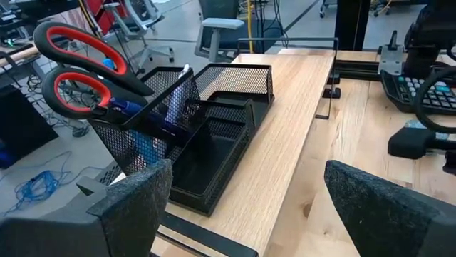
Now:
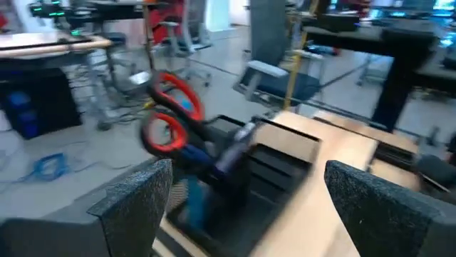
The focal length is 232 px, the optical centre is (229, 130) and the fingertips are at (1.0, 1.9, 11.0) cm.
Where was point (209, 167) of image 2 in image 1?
[144, 116]
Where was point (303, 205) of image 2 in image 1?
[267, 134]
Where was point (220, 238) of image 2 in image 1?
[191, 188]
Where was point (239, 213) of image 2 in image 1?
[205, 160]
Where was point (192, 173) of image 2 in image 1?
[129, 128]
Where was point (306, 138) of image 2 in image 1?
[257, 70]
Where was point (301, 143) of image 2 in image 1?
[255, 76]
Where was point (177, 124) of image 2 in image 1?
[95, 81]
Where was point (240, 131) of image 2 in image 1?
[179, 76]
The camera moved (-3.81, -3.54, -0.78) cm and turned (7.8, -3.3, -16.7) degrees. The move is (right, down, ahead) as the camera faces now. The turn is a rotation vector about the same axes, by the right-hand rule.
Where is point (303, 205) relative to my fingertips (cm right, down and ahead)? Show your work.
Match in image 1: (267, 134)
Lens distortion: small
Without the rotation = (267, 134) rotated by (-7.8, 3.3, 16.7) degrees = (274, 179)
Parallax in x = 274 − 303 = -29 px
Pixels from centre = 274 − 229 = 45 px
Depth = (focal length × move right − pixels from centre × move ahead) ÷ parallax = (232 × (-3.81) − 45 × (-0.78)) ÷ (-29) = (-883.92 − (-35.1)) ÷ (-29) = -848.82 ÷ (-29) = 29.3 cm
Right of the camera = (x − centre x) × depth ÷ focal length = (303 − 229) × 29.3 ÷ 232 = 9.3 cm
Down from the camera = (y − centre y) × depth ÷ focal length = (205 − 130) × 29.3 ÷ 232 = 9.5 cm
Offset = (right, down, depth) − fingertips = (9.3, 9.5, 29.3) − (1.0, 1.9, 11.0) = (8.3, 7.6, 18.3) cm
Is that point where the fingertips would close? no
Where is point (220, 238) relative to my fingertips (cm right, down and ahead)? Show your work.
Match in image 1: (191, 188)
Lens distortion: small
Without the rotation = (191, 188) rotated by (-7.8, 3.3, 16.7) degrees = (183, 210)
Parallax in x = 183 − 220 = -37 px
Pixels from centre = 183 − 229 = -46 px
Depth = (focal length × move right − pixels from centre × move ahead) ÷ parallax = (232 × (-3.81) − (-46) × (-0.78)) ÷ (-37) = (-883.92 − 35.88) ÷ (-37) = -919.8 ÷ (-37) = 24.9 cm
Right of the camera = (x − centre x) × depth ÷ focal length = (220 − 229) × 24.9 ÷ 232 = -1.0 cm
Down from the camera = (y − centre y) × depth ÷ focal length = (238 − 130) × 24.9 ÷ 232 = 11.6 cm
Offset = (right, down, depth) − fingertips = (-1.0, 11.6, 24.9) − (1.0, 1.9, 11.0) = (-2.0, 9.7, 13.9) cm
Is that point where the fingertips would close? no
